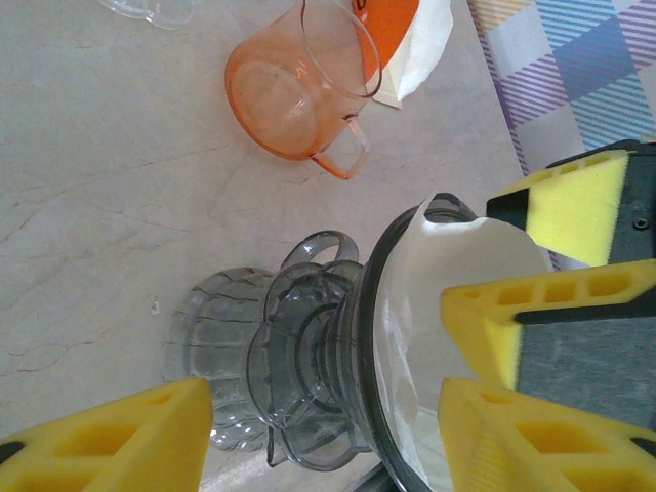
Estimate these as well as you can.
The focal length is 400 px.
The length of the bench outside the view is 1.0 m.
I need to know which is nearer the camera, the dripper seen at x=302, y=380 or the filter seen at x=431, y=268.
the filter
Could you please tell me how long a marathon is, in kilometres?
About 42.2 kilometres.
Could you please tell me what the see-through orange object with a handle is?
It is a transparent orange cup.
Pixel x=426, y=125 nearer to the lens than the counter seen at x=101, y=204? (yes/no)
no
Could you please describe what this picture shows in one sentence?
A gripper with yellow fingers is near a glass coffee carafe topped with a dripper and white paper filter, with an orange cup and a patterned cloth nearby on a pale marbled surface.
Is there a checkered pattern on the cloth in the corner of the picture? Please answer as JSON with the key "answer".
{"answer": "yes"}
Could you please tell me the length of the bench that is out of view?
The bench is 1.0 m long.
